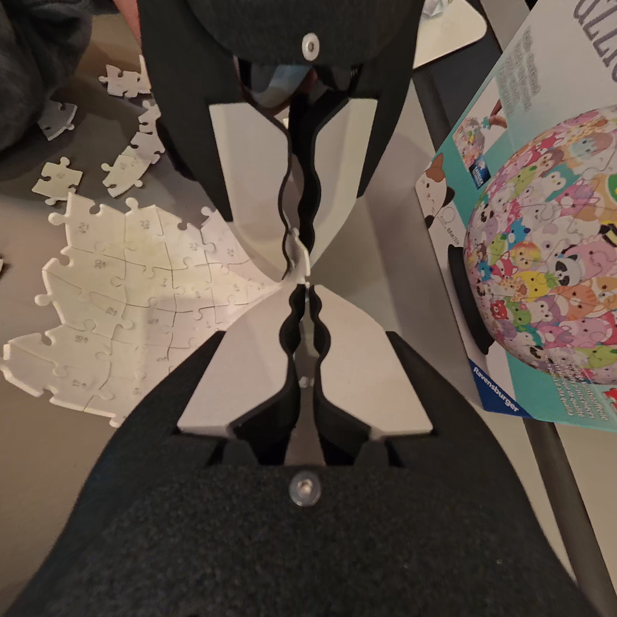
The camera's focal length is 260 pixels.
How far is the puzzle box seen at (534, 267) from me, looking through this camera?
5.4in
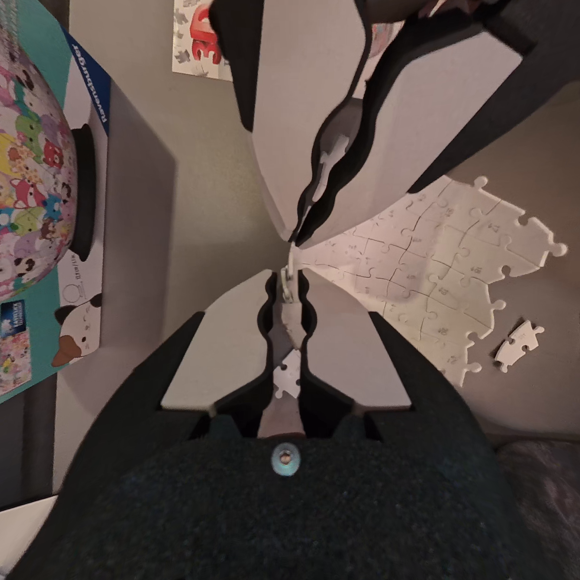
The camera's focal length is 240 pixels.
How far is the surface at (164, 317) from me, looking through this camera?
7.4in
